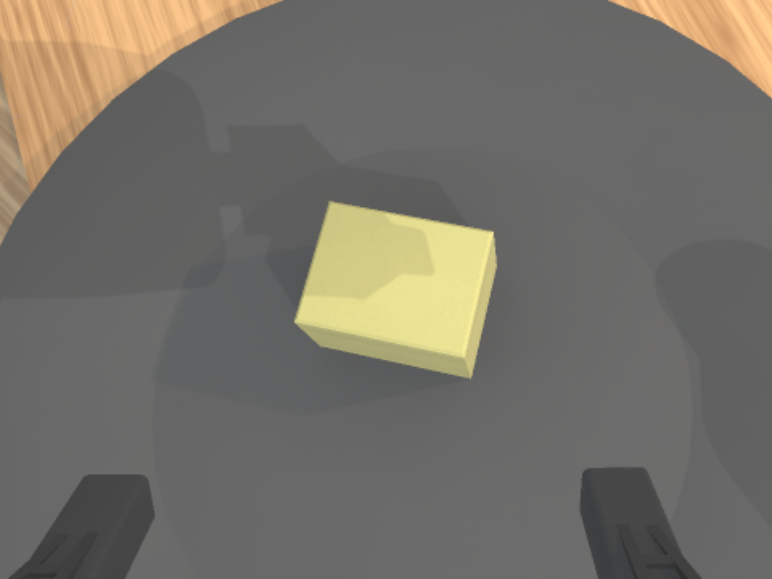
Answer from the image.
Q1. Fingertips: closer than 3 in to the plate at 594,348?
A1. No

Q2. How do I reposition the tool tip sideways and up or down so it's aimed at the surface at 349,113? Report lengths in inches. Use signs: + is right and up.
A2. (-0.6, +1.1)

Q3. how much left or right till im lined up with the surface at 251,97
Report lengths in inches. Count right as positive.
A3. -1.7

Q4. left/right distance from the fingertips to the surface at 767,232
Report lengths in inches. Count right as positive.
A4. +3.9

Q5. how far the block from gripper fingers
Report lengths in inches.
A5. 3.3

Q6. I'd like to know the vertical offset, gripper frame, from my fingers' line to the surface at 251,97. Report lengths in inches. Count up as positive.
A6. +1.3

